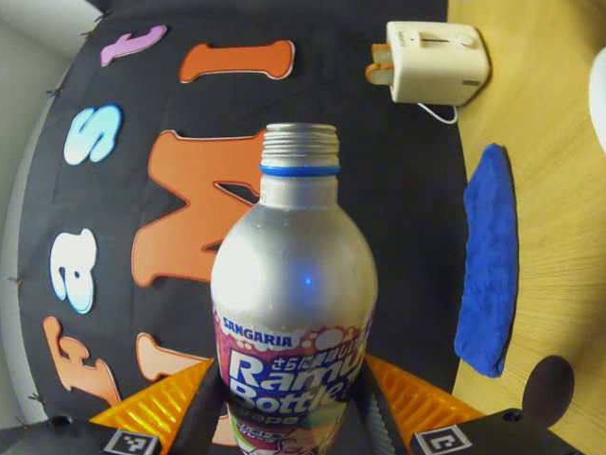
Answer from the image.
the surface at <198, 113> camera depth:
55 centimetres.
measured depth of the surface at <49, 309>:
52 centimetres.
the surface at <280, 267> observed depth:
8 centimetres.
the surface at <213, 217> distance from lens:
55 centimetres.
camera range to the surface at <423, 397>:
9 centimetres.
